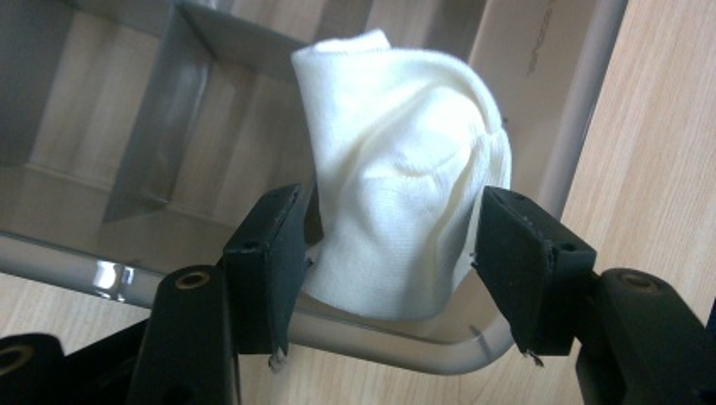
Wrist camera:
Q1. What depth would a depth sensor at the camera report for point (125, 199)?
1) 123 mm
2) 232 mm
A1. 1) 123 mm

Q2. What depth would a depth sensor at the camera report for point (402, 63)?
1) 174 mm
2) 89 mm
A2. 2) 89 mm

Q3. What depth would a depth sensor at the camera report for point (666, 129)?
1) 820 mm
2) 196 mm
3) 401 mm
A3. 2) 196 mm

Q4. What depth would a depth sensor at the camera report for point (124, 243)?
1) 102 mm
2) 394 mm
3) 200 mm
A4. 1) 102 mm

